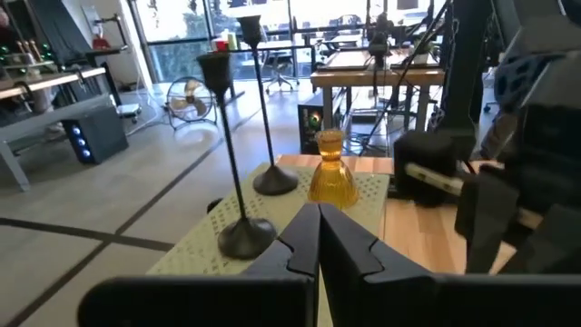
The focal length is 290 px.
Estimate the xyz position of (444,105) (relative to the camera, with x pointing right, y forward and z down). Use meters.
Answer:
(0.260, 0.502, -0.105)

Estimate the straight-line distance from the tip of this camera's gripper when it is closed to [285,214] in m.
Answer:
0.295

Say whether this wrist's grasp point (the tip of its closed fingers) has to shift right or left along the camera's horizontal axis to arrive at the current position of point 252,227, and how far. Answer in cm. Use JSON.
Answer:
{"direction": "left", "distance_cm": 5.8}

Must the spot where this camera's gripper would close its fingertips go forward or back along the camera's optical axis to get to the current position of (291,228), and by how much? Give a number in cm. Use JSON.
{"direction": "back", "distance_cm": 2.7}

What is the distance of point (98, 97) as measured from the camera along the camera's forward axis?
3.287 metres

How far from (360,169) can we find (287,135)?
239.9 cm

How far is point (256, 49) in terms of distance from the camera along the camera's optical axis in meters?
0.379

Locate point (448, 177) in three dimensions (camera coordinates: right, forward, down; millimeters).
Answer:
(102, 192, 7)

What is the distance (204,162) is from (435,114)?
261.2 centimetres

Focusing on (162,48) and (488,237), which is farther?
(162,48)

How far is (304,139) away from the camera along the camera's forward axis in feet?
8.835

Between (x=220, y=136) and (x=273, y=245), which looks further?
(x=220, y=136)

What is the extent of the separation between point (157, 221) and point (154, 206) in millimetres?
218

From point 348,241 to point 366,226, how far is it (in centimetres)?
30.1

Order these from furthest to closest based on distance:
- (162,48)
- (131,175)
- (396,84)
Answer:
1. (162,48)
2. (131,175)
3. (396,84)

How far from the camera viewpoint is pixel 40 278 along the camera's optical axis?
1717mm

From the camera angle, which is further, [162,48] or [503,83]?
[162,48]

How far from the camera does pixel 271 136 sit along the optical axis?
124.28 inches

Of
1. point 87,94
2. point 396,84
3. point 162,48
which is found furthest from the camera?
point 162,48

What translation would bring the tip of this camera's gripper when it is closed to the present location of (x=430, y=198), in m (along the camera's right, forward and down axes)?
(0.084, 0.090, 0.002)

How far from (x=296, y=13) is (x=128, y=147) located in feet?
8.533

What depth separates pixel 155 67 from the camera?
16.624 feet

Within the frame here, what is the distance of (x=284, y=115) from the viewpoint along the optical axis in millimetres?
3747

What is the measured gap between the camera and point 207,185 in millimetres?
2476

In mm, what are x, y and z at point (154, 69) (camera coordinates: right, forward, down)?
(-2392, 5081, -1693)

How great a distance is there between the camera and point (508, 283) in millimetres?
35

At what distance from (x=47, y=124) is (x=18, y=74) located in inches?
22.37
